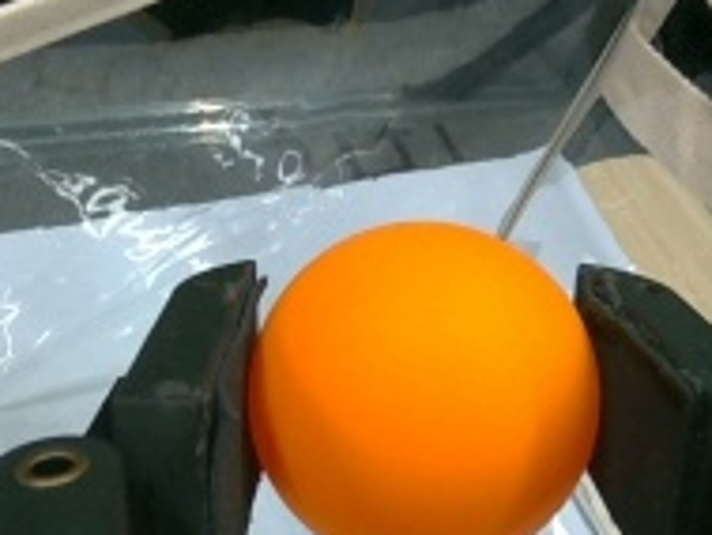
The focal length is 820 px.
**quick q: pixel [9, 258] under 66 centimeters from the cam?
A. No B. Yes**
B. Yes

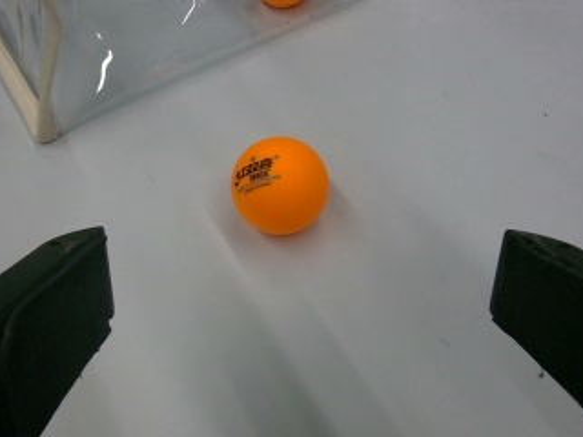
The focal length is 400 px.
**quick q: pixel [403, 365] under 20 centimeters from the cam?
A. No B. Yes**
B. Yes

